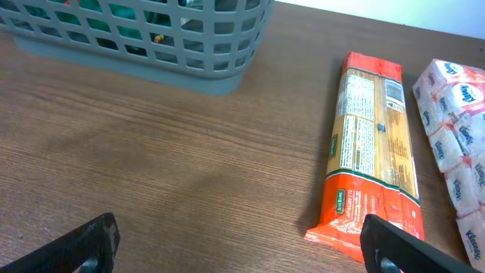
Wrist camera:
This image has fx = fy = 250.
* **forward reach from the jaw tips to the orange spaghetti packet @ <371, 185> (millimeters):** 106
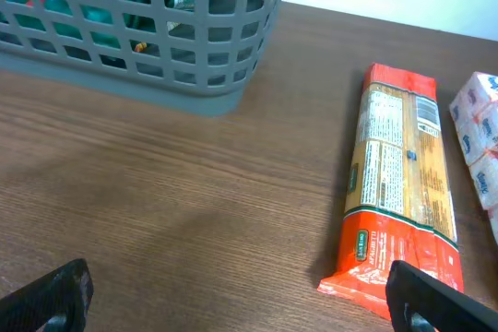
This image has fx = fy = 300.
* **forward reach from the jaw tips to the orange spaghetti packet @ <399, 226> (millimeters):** 106
